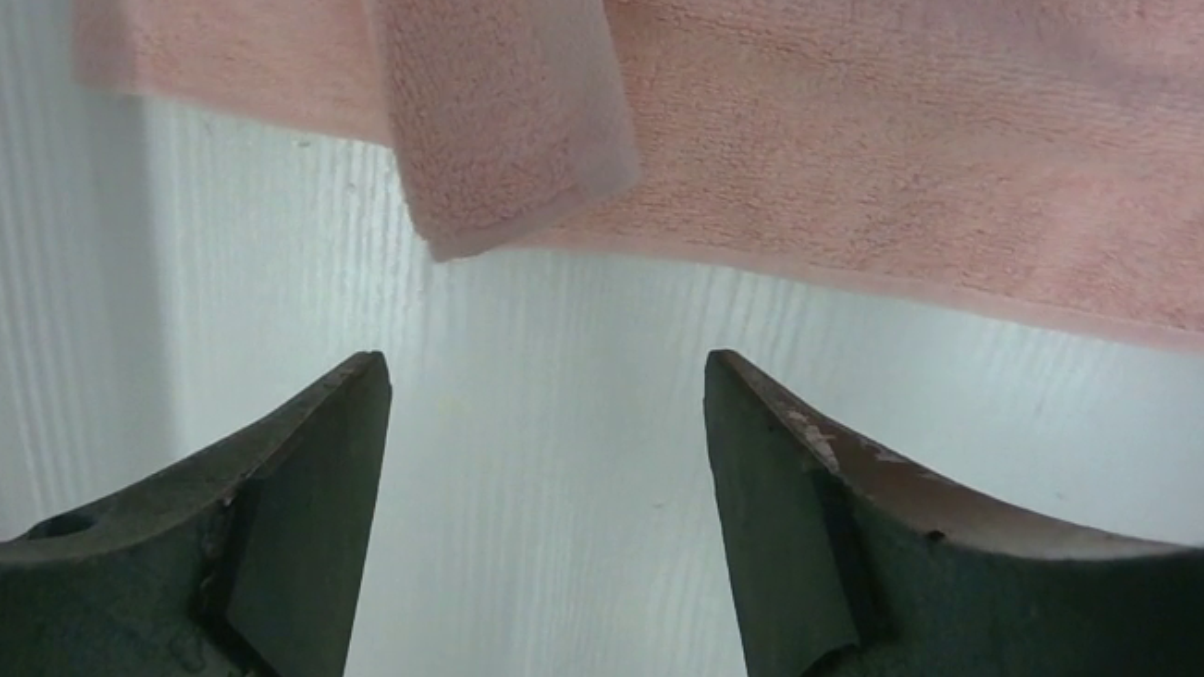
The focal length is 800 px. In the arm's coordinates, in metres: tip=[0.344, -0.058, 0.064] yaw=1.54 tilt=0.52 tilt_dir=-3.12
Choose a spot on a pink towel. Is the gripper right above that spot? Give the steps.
Pink towel: pixel (964, 49)
Spot straight below the gripper: (551, 264)
Error right in the picture ≈ 0.093 m
Error up in the picture ≈ 0.053 m
Picture right, in the arm's axes = (cos(yaw), sin(yaw)) = (cos(1.54), sin(1.54)) = (0.031, 1.000)
Picture up, in the arm's axes = (-sin(yaw), cos(yaw)) = (-1.000, 0.031)
Move = error right * picture right + error up * picture up = 0.093 * (0.031, 1.000) + 0.053 * (-1.000, 0.031) = (-0.050, 0.095) m
Target = tip + move = (0.344, -0.058) + (-0.050, 0.095) = (0.294, 0.037) m
Length of the move = sqrt((-0.050)^2 + 0.095^2) = 0.107 m
Lined up (within 0.02 m)? 0.107 >= 0.02, so no
